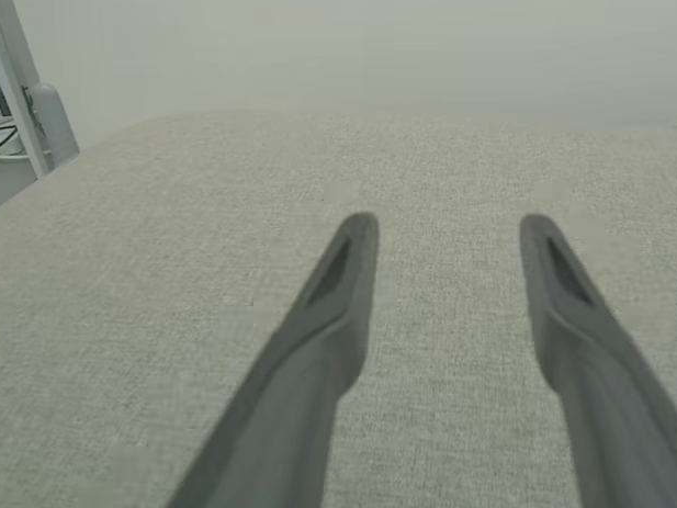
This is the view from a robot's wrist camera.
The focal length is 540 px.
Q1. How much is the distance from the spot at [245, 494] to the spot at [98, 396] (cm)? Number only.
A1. 19.5

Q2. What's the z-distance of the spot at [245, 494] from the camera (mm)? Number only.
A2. 72

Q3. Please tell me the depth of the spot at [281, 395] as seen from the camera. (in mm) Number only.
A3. 83

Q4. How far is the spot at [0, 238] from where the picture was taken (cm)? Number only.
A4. 36.5

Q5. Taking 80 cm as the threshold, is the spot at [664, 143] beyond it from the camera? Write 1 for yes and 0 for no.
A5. 0

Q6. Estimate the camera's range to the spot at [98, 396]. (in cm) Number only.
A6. 24.7

